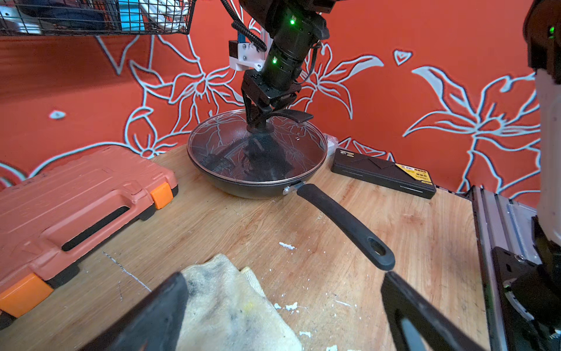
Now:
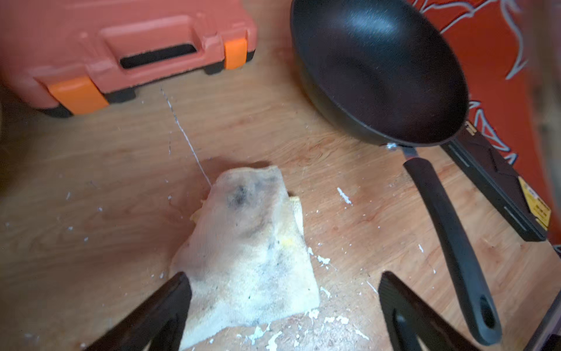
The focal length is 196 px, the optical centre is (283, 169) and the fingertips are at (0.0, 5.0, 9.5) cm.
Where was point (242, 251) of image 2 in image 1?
[206, 334]
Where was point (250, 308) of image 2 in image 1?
out of view
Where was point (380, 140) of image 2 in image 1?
[281, 191]
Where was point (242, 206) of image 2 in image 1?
[196, 296]
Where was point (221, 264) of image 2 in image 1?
out of view
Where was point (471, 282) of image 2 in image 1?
[359, 235]
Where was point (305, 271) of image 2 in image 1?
[274, 321]
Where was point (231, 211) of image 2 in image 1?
[187, 305]
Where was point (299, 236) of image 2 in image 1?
[258, 296]
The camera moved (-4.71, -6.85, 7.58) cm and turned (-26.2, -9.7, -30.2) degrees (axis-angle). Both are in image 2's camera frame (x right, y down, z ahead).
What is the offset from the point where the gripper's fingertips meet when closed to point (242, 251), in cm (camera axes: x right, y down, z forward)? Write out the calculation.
Same point in image 1: (206, 334)
Lens distortion: small
With the camera's turn undone = (206, 334) rotated by (26.2, 9.7, 30.2) degrees = (216, 179)
Disparity in y = 179 - 251 = -72 px
Pixels from centre = 179 - 169 = 10 px
Depth = (focal length * move down - pixels from centre * move ahead) / disparity = (196 * (-6.85) - 10 * 7.58) / (-72) = (-1342.6 - 75.8) / (-72) = -1418.4 / (-72) = 19.7 cm
Right of the camera ≈ -4.2 cm
Down from the camera ≈ 7.7 cm
From the fingertips = (right, down, depth) - fingertips = (-4.2, 7.7, 19.7) - (0.0, 5.0, 9.5) = (-4.2, 2.7, 10.2) cm
Would the fingertips close on that exact spot? no
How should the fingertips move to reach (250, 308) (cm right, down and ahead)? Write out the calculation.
Same point in image 1: out of view, so can't triangulate
Depth ≈ 18.3 cm
Right of the camera ≈ -3.1 cm
Down from the camera ≈ 12.2 cm
From the fingertips = (right, down, depth) - fingertips = (-3.1, 12.2, 18.3) - (0.0, 5.0, 9.5) = (-3.1, 7.2, 8.8) cm
Would the fingertips close on that exact spot? no
